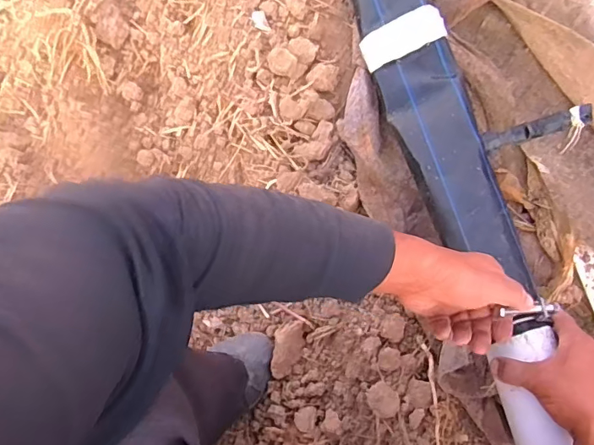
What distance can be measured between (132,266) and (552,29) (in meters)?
0.675

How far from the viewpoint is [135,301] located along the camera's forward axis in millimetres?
257

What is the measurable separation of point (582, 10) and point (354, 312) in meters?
0.564

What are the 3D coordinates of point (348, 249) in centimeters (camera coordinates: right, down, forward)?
(4.0, 2.1, 36.0)

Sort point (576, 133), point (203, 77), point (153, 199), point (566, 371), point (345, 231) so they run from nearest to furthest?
1. point (153, 199)
2. point (345, 231)
3. point (566, 371)
4. point (576, 133)
5. point (203, 77)

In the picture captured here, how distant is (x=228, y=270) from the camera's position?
0.316 meters

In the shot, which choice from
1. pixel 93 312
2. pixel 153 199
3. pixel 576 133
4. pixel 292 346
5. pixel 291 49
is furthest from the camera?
pixel 291 49

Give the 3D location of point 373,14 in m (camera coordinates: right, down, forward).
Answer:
(0.113, -0.295, 0.717)

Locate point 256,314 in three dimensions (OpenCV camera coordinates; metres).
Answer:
(-0.056, 0.138, 0.736)

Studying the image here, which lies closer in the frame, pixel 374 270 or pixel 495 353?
pixel 374 270

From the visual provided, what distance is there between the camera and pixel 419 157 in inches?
24.53

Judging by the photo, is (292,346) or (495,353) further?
(292,346)

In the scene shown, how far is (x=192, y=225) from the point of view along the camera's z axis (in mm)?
294

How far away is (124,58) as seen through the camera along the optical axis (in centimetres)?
94.6

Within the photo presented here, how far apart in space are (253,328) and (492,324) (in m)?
0.381

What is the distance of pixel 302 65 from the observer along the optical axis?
775 mm

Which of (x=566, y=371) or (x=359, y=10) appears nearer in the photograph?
(x=566, y=371)

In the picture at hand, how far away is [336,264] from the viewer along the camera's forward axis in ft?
1.182

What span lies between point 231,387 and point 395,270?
28.8 cm

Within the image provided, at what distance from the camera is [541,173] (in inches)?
25.72

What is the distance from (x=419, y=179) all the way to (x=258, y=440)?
1.414ft

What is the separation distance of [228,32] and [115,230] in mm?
635

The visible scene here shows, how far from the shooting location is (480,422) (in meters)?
0.579
